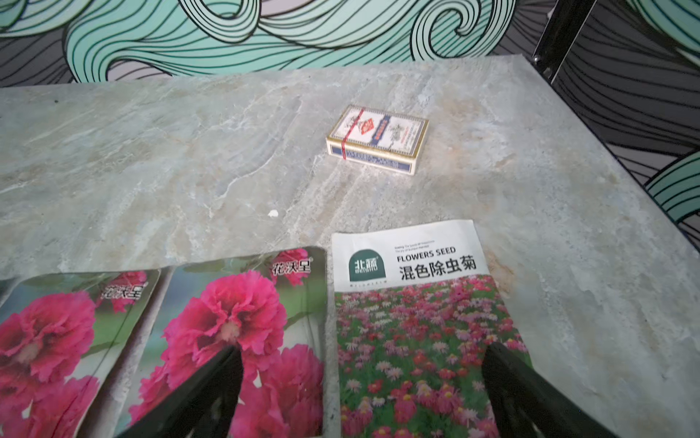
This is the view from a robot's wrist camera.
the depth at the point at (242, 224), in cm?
20.4

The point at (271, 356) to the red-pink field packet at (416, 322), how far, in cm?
9.2

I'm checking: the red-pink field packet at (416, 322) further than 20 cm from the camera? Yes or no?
no

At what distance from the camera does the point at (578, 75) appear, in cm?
31.1

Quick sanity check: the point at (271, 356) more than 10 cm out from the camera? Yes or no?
yes

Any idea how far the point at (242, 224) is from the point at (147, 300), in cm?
7.7

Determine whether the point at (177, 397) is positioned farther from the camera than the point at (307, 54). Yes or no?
no

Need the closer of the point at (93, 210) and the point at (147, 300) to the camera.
point at (147, 300)

